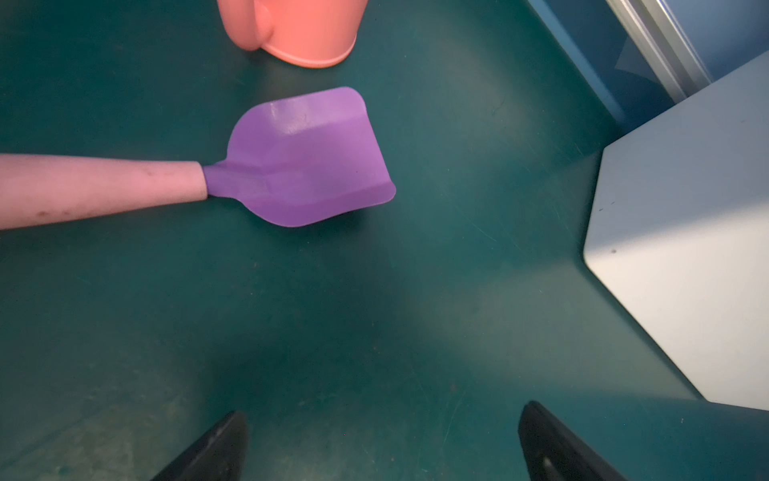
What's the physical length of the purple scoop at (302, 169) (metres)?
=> Around 0.096 m long.
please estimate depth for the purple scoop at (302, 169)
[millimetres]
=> It's roughly 152 mm from the lens.
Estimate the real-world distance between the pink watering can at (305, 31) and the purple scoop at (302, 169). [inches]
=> approx 3.1 in
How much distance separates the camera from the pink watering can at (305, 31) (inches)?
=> Maybe 6.2 in.
